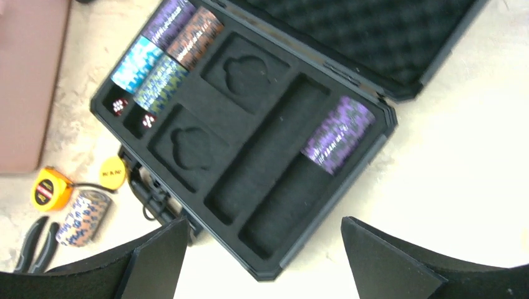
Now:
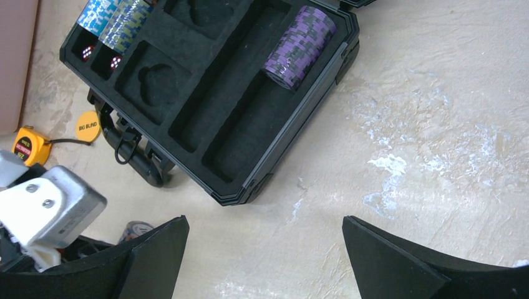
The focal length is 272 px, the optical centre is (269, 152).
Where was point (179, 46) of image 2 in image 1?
[216, 115]
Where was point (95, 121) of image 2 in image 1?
[120, 170]
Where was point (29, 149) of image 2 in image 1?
[51, 192]
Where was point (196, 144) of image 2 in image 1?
[232, 215]
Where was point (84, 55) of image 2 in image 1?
[115, 109]
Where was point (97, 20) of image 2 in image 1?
[131, 78]
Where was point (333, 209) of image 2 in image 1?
hidden
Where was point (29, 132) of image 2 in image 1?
[51, 175]
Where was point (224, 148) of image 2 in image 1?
[258, 220]
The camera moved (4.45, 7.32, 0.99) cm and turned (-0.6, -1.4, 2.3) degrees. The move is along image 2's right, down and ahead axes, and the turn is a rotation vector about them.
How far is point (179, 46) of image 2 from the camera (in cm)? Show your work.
Match in image 1: (216, 115)
Lens distortion: small
Corrected for the turn = (216, 115) rotated by (0.6, 1.4, -2.3) degrees = (221, 114)
Parallax in y = 114 − 46 = 68 px
Pixels from centre = 114 − 152 = -38 px
Depth = (focal length × move down − pixels from centre × move ahead) / parallax = (272 × 7.32 − (-38) × 0.99) / 68 = (1991.04 − (-37.62)) / 68 = 2028.66 / 68 = 29.8 cm
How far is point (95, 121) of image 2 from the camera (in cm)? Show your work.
Match in image 1: (120, 170)
Lens distortion: small
Corrected for the turn = (120, 170) rotated by (0.6, 1.4, -2.3) degrees = (129, 173)
Parallax in y = 173 − 121 = 52 px
Pixels from centre = 173 − 152 = 21 px
Depth = (focal length × move down − pixels from centre × move ahead) / parallax = (272 × 7.32 − 21 × 0.99) / 52 = (1991.04 − 20.79) / 52 = 1970.25 / 52 = 37.9 cm
